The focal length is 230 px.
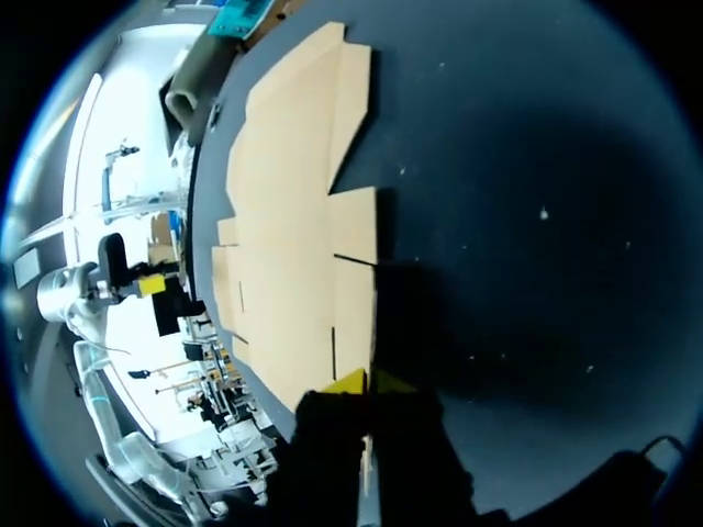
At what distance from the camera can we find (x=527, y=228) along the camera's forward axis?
0.068 m

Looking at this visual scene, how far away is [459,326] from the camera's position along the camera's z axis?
0.305ft

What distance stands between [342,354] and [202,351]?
1.963m

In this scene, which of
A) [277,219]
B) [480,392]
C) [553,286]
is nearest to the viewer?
[553,286]

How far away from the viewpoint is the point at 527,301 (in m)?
0.072

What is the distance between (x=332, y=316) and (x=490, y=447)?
0.122 meters

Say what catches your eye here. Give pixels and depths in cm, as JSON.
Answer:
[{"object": "box", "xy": [286, 219], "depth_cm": 17.0}]

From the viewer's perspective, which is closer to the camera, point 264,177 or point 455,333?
point 455,333

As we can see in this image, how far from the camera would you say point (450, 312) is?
95mm

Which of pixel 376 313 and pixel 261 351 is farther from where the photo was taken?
pixel 261 351

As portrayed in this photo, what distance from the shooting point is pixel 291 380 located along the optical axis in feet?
0.678

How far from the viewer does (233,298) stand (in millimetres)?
293

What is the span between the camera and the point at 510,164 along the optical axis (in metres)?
0.068

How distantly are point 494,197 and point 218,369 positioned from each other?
77.34 inches

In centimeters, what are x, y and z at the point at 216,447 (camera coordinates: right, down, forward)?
(-291.8, 323.3, 286.8)

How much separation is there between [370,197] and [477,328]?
0.080 m

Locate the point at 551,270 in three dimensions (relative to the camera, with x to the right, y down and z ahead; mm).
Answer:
(68, -4, 64)

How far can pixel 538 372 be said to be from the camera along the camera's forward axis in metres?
0.069
